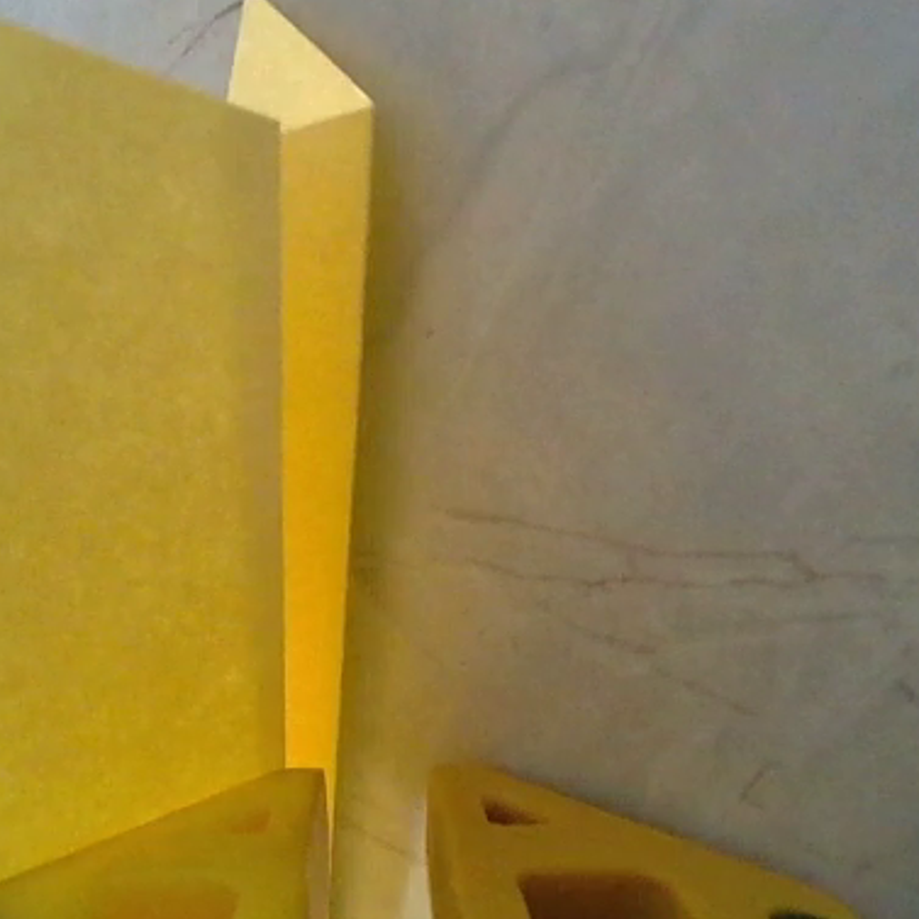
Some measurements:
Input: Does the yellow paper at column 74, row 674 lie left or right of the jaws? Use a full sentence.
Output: In the photo, the yellow paper at column 74, row 674 is found to the left of the gripper.
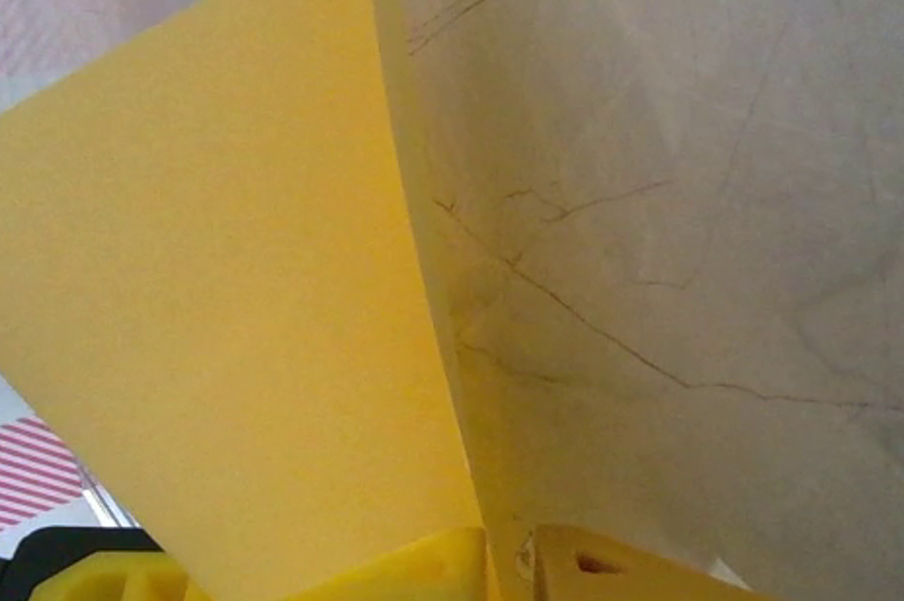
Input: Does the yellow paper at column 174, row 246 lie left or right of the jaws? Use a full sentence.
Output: In the photo, the yellow paper at column 174, row 246 is found to the left of the gripper.
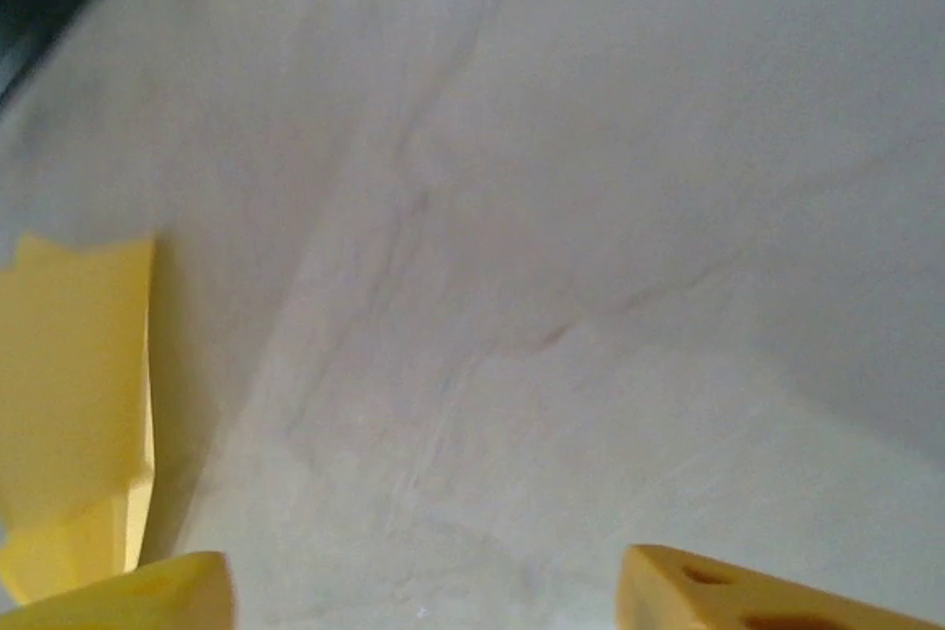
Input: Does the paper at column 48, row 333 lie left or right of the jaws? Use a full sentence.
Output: In the photo, the paper is found to the left of the gripper.
